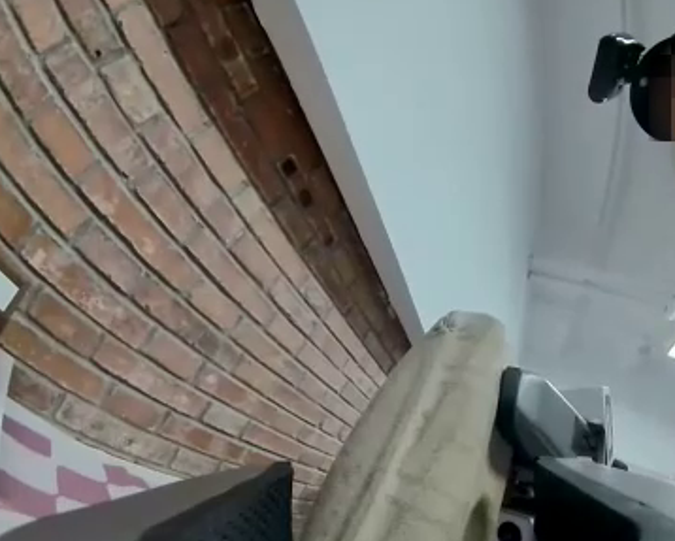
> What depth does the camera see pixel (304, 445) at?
74.8 centimetres
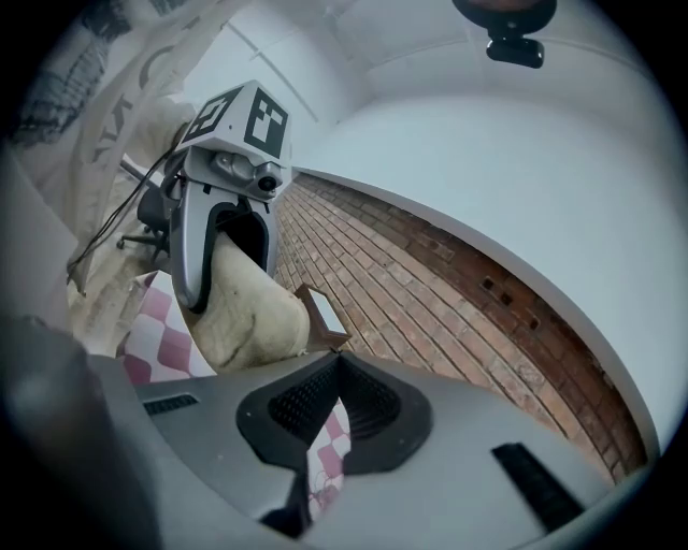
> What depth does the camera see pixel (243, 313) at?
8.6 centimetres
